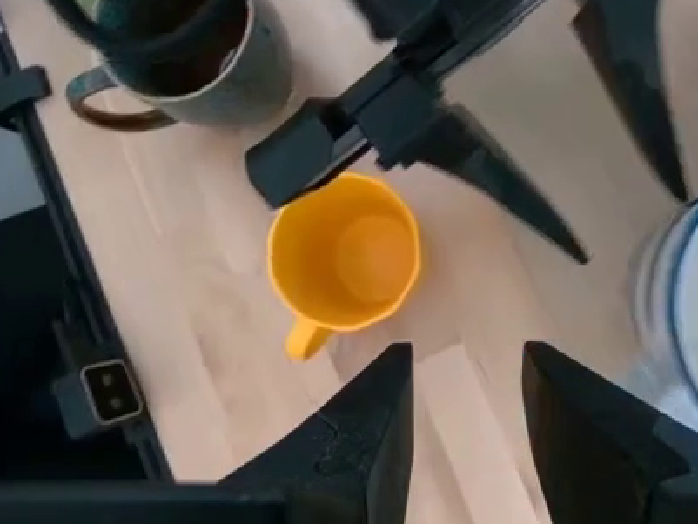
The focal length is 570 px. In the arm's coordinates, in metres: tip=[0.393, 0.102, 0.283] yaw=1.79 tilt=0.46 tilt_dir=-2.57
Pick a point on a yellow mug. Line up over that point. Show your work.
Yellow mug: at (345, 235)
Where the gripper would land: (508, 321)
Error right in the image ≈ -0.115 m
Error up in the image ≈ 0.060 m
Image right, in the arm's axes = (cos(yaw), sin(yaw)) = (cos(1.79), sin(1.79)) = (-0.217, 0.976)
Image up, in the arm's axes = (-sin(yaw), cos(yaw)) = (-0.976, -0.217)
Move = error right × image right + error up × image up = -0.115 × (-0.217, 0.976) + 0.060 × (-0.976, -0.217) = (-0.034, -0.125) m
Goal = tip + move = (0.393, 0.102) + (-0.034, -0.125) = (0.359, -0.023) m
Distance to move = √((-0.034)² + (-0.125)²) = 0.130 m
Lined up to begin with (within 0.02 m)? 0.130 ≥ 0.02, so no
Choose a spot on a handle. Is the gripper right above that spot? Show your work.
Handle: at (94, 80)
Where the gripper would land: (508, 321)
Error right in the image ≈ -0.241 m
Error up in the image ≈ 0.145 m
Image right, in the arm's axes = (cos(yaw), sin(yaw)) = (cos(1.79), sin(1.79)) = (-0.217, 0.976)
Image up, in the arm's axes = (-sin(yaw), cos(yaw)) = (-0.976, -0.217)
Move = error right × image right + error up × image up = -0.241 × (-0.217, 0.976) + 0.145 × (-0.976, -0.217) = (-0.089, -0.267) m
Goal = tip + move = (0.393, 0.102) + (-0.089, -0.267) = (0.304, -0.165) m
Distance to move = √((-0.089)² + (-0.267)²) = 0.281 m
Lined up (within 0.02 m)? 0.281 ≥ 0.02, so no
